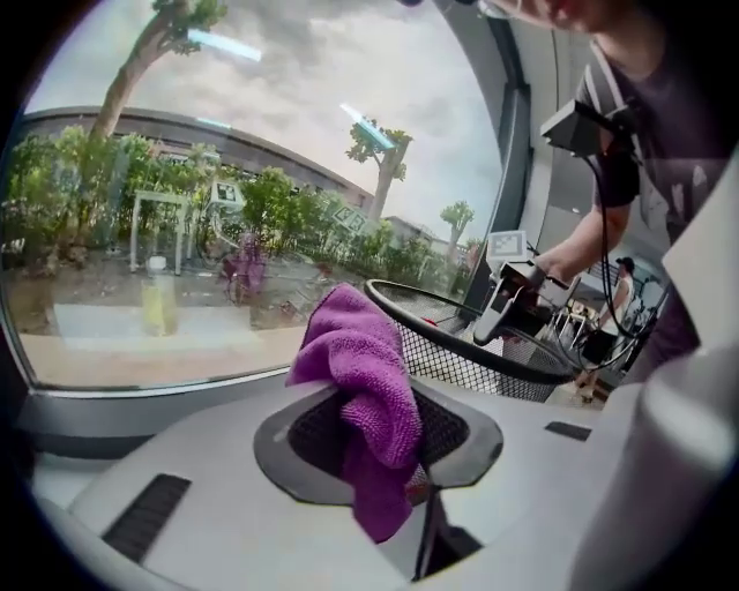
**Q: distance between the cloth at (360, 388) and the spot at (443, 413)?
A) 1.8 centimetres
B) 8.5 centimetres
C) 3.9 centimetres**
C)

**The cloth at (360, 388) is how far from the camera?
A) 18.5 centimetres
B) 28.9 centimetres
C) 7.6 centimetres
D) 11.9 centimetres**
C)

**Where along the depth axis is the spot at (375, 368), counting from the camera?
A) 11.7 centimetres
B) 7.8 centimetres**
B)

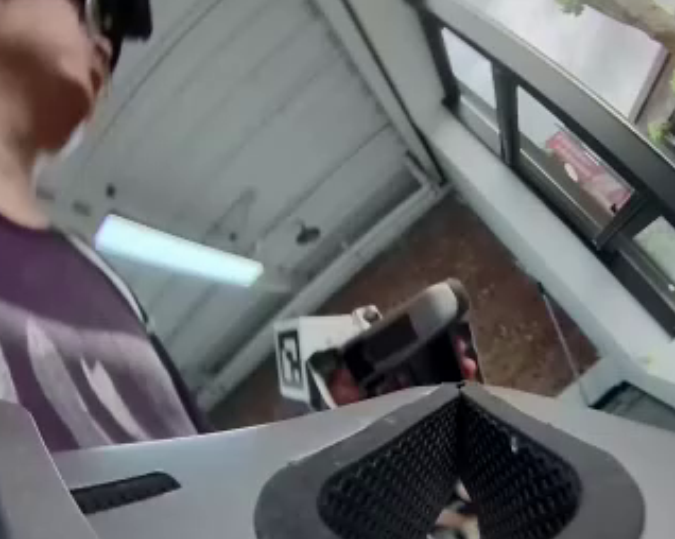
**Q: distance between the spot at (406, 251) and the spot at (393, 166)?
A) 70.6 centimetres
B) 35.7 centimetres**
A)

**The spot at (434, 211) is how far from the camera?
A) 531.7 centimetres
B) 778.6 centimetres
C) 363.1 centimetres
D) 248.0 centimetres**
D)

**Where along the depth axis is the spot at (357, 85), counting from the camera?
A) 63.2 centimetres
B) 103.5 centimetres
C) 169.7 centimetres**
C)

